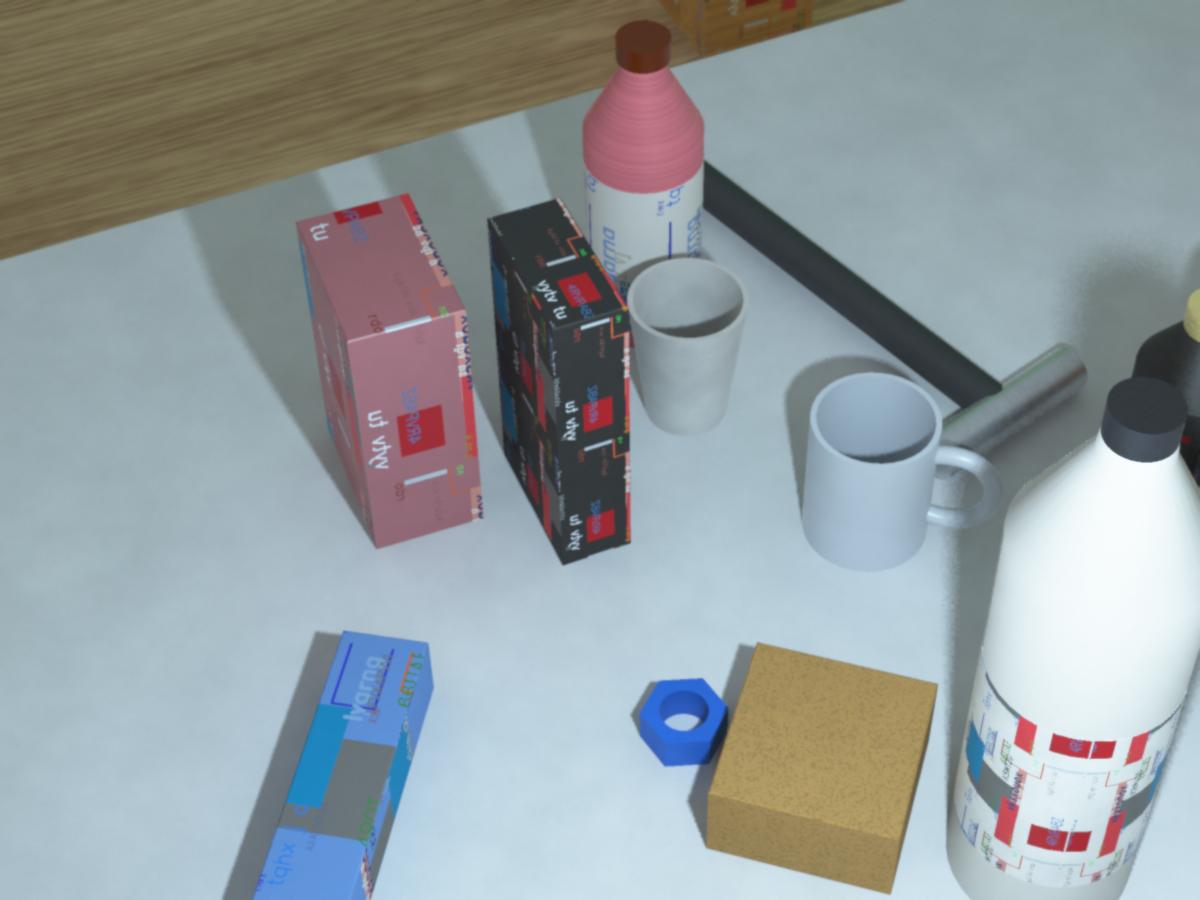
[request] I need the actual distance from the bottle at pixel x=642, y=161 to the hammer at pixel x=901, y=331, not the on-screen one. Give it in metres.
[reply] Roughly 0.19 m.
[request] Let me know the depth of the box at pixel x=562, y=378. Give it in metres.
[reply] Roughly 1.06 m.
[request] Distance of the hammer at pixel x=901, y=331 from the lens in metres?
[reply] Roughly 1.25 m.
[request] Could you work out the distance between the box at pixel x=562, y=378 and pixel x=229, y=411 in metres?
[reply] Roughly 0.27 m.
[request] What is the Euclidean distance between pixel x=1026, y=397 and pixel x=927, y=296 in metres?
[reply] Roughly 0.12 m.
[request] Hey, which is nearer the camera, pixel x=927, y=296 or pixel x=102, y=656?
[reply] Pixel x=102, y=656.
